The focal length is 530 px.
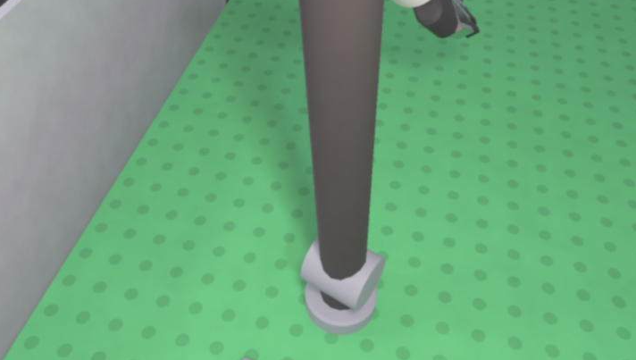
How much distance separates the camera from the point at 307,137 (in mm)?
999

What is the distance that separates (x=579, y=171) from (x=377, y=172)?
0.361m

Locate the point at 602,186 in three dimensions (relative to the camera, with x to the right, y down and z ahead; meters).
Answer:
(0.496, 0.011, 0.927)

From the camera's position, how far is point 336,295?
674mm

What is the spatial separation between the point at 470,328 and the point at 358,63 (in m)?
0.503

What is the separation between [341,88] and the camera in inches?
15.77

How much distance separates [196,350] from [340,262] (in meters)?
0.257

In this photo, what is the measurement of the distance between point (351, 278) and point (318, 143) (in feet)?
0.813

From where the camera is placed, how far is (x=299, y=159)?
3.151ft

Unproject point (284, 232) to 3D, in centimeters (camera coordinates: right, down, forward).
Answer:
(-5.4, 8.5, 85.3)

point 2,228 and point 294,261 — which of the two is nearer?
point 294,261

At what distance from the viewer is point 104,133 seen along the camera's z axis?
1188mm

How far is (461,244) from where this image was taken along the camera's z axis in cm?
84.3

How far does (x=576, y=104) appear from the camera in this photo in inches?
42.08

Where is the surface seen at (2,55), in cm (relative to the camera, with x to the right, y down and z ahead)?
(-50.6, -19.9, 85.4)

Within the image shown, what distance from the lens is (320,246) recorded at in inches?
24.98

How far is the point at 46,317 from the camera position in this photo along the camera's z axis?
751mm

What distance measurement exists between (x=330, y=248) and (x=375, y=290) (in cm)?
17.6

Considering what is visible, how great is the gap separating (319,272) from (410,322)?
0.174 m
